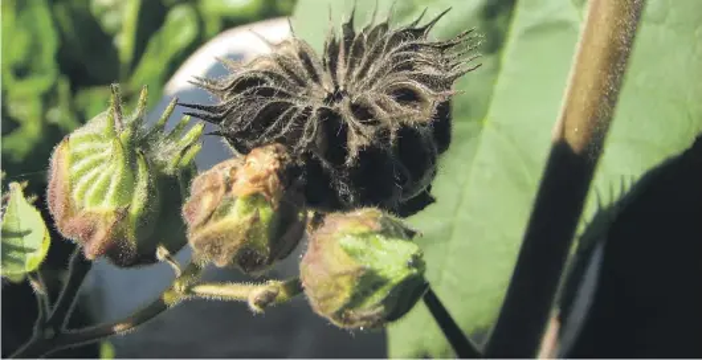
Query: I'm about to grab the dried seed pod at x=350, y=109. How wide is it? [cm]
Result: It's about 2.3 cm across.
Query: open gripper how much for the fuzzy green seed pod at x=123, y=184? [cm]
Result: Something like 1.3 cm.
